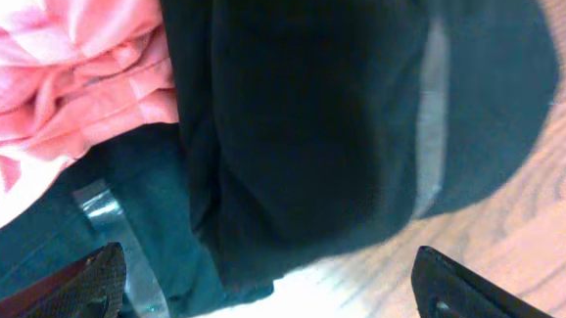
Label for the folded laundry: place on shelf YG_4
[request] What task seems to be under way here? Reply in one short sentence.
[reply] The gripper seems to be picking up or sorting pieces of cloth.
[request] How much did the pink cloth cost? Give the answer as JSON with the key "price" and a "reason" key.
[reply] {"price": null, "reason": "The photo can't show what the cloth cost."}
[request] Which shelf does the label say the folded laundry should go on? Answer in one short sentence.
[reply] The label says it should go on shelf YG_4.
[request] At what distance from the camera does the pink garment at column 67, row 68 appear (centimetres)?
[reply] Close to 9.8 centimetres.
[request] From the camera, how far is the surface at column 61, row 187 (centimetres)?
[reply] It's about 11.5 centimetres away.
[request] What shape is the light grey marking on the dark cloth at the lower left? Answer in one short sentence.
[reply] It is a long, narrow stripe.
[request] Depth reading at the surface at column 175, row 276 (centimetres)?
[reply] 13.5 centimetres from the camera.
[request] Compare the depth of the surface at column 22, row 249 and the surface at column 393, row 279. Which is farther?
[reply] Probably the surface at column 393, row 279.
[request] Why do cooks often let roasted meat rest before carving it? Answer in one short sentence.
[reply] Resting helps the meat keep more of its juices when it is cut.
